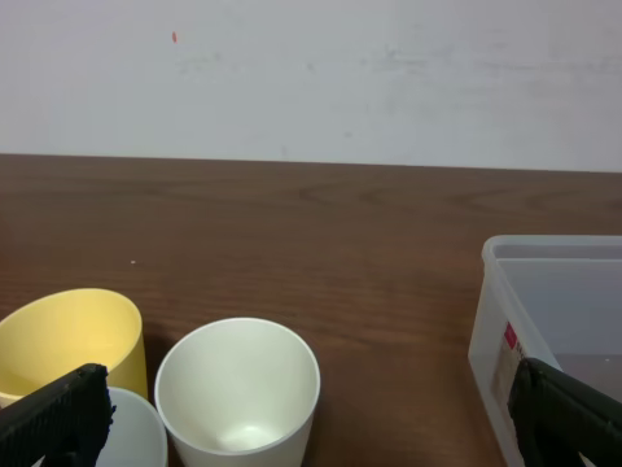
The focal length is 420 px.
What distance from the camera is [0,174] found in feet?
1.88

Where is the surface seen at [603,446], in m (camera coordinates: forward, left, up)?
(0.068, -0.047, -0.034)

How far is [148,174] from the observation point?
575mm

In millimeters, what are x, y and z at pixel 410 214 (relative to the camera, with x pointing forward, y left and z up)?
(498, -116, 22)

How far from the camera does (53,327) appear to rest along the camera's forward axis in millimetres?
241

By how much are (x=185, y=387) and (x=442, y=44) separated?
1.594 feet

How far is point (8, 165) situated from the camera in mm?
596

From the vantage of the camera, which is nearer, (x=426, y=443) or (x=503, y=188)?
(x=426, y=443)

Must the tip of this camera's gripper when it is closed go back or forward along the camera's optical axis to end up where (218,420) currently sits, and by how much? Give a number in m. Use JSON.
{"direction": "forward", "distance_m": 0.152}

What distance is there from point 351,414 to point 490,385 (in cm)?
8.9

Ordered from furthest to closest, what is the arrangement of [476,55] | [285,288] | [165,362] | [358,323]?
[476,55]
[285,288]
[358,323]
[165,362]

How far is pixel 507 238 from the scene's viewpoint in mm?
281

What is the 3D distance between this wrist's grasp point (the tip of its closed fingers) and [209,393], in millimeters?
162

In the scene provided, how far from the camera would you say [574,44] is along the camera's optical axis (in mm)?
512

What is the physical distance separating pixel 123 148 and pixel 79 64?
0.398 feet

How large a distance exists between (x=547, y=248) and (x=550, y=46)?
36.1 cm

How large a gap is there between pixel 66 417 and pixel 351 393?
0.24m

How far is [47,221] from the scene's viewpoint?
1.539 feet

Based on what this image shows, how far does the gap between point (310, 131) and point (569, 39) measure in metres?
0.33

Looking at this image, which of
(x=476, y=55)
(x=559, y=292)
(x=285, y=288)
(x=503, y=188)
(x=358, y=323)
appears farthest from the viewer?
(x=503, y=188)

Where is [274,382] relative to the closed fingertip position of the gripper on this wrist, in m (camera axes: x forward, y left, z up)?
(0.142, 0.018, -0.050)

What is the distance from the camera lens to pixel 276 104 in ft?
1.84

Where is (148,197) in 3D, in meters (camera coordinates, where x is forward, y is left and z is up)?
(0.521, 0.203, 0.044)

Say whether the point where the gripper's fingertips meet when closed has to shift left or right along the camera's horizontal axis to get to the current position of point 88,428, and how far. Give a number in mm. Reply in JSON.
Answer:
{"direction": "left", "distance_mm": 43}

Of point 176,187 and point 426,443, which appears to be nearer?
point 426,443

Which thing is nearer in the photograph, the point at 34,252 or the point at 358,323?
the point at 358,323

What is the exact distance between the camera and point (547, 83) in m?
0.54
